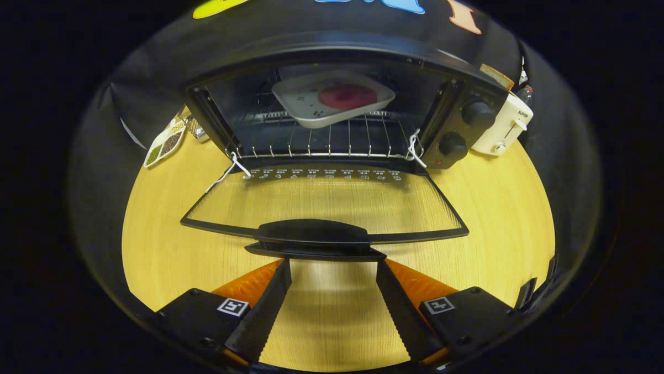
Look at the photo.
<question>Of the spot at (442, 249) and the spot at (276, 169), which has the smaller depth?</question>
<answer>the spot at (442, 249)</answer>
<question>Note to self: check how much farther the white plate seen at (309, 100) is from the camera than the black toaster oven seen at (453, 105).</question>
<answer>91 mm</answer>
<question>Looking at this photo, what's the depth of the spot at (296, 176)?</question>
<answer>236 mm</answer>
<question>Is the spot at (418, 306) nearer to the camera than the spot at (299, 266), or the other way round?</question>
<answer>the spot at (418, 306)</answer>
